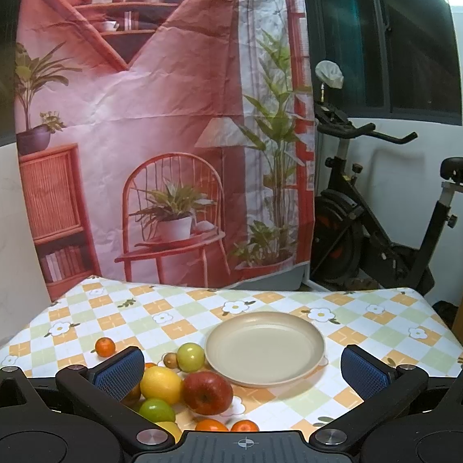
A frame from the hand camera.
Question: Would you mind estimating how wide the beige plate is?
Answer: 7.6 inches

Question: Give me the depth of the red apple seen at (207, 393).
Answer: 14.3 inches

